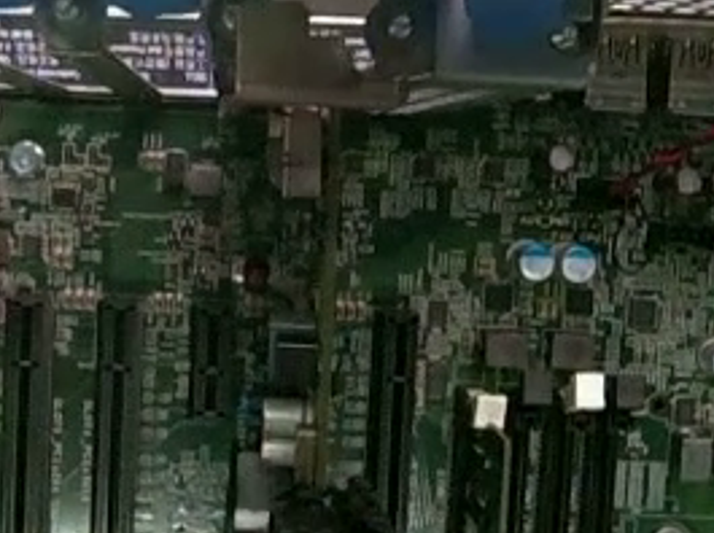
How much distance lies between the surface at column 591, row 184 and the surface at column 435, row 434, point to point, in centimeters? Estimated: 6.7 cm.
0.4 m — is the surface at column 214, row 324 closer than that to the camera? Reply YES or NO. YES
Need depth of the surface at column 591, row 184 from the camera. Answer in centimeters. The surface at column 591, row 184 sits about 24.5 cm away.
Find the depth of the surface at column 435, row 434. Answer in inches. Estimated at 9.7 in.
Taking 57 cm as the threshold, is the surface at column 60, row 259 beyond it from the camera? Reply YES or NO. NO
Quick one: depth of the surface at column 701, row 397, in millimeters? I'd say 254 mm.
